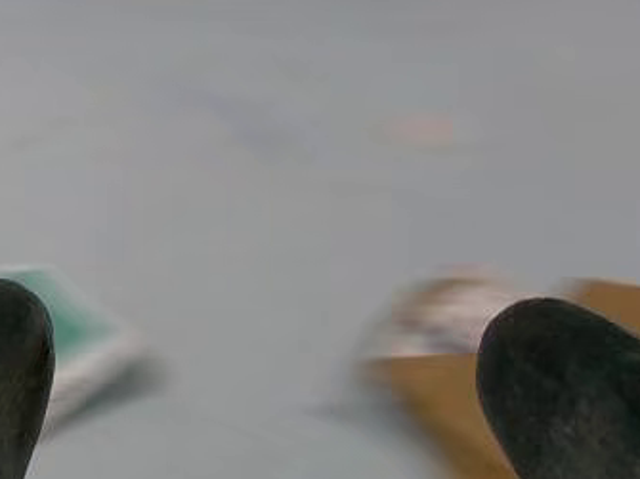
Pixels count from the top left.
Q1. Tell me the distance between the camera and the small green-and-white scrap near x=77, y=348. Report lengths in m.
A1. 0.270

Q2. How far away from the viewer does point x=69, y=287 sit (m)?
A2. 0.304

Q3. Verify: point x=20, y=145 has smaller depth from the camera than point x=333, y=357. Yes or no?
A3. no

